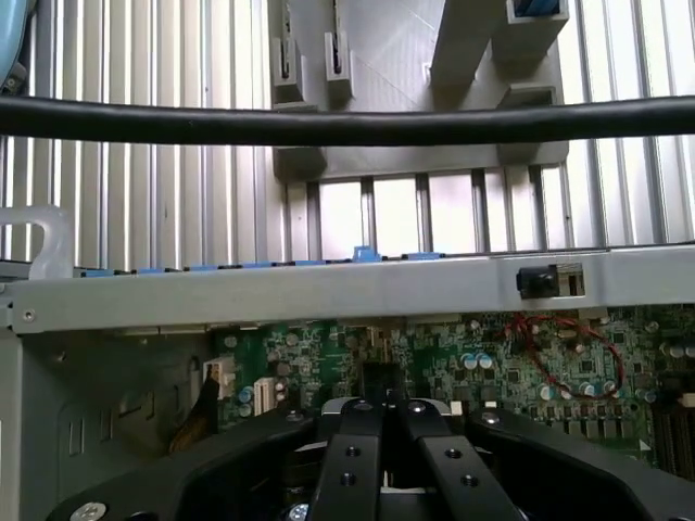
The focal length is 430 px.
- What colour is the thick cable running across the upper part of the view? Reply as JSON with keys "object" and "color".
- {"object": "thick cable", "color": "black"}
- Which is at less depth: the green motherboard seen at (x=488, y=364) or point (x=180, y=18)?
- The green motherboard seen at (x=488, y=364).
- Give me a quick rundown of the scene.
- A black gripper is reaching in over an open metal chassis with green circuit boards and some thin red wires inside. Behind the chassis is a ridged metal surface with a grey fixture on it, and a thick black cable crosses in front of them.
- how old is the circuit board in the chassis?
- Can't tell the board's age from the photo.
